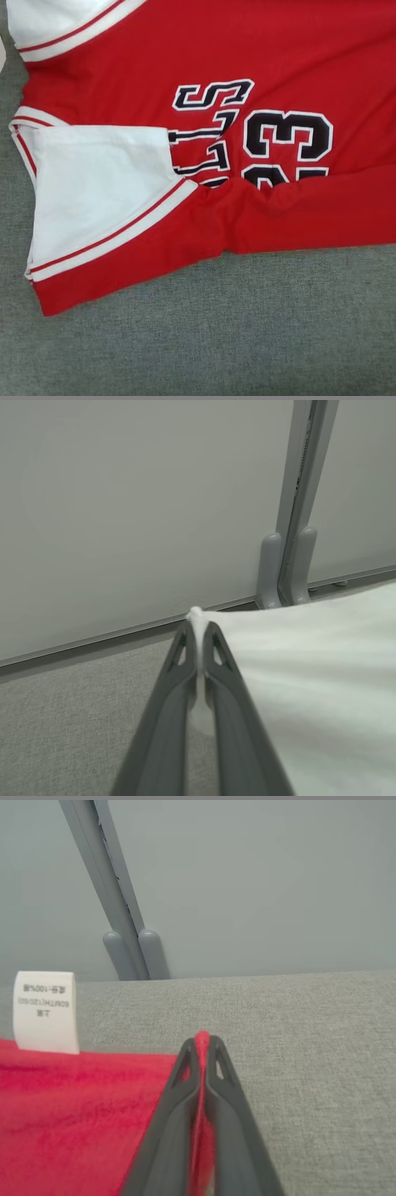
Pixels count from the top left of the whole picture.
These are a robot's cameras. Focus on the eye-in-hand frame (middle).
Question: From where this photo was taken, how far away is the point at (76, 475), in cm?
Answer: 31.7 cm

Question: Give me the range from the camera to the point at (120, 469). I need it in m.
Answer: 0.322 m

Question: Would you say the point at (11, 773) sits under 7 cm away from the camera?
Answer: Nope

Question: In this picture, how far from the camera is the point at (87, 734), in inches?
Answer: 6.7 in

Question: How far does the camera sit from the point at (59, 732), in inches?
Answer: 6.8 in

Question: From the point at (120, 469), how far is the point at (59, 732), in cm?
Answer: 28.2 cm

